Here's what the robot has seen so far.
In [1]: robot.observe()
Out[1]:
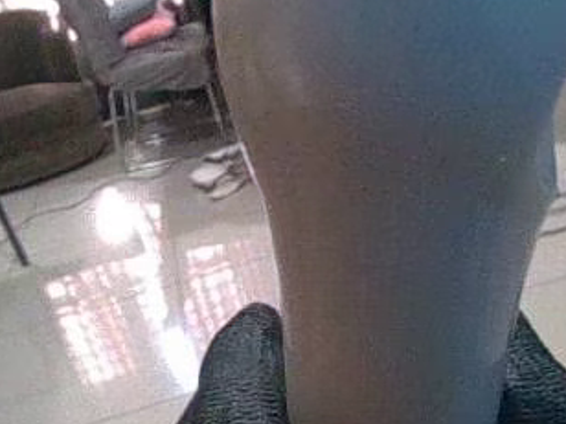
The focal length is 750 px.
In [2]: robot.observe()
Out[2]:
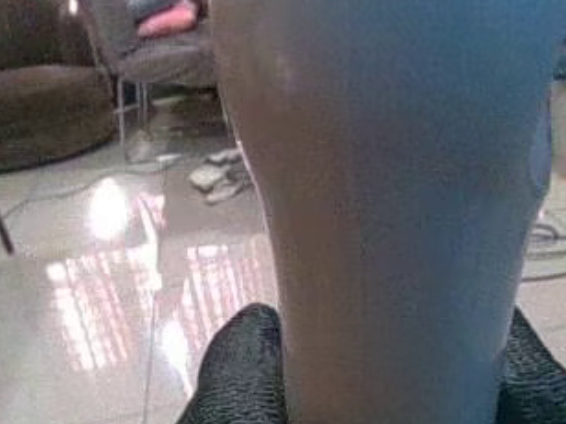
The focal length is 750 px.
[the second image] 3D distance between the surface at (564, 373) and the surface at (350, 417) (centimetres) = 2.4
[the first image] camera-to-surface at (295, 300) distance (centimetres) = 6.1
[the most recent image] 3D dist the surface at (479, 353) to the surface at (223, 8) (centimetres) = 3.7
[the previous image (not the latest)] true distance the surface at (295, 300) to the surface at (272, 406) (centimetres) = 1.1
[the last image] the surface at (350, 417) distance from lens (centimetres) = 6.1
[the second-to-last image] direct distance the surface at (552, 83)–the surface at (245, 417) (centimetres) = 3.8
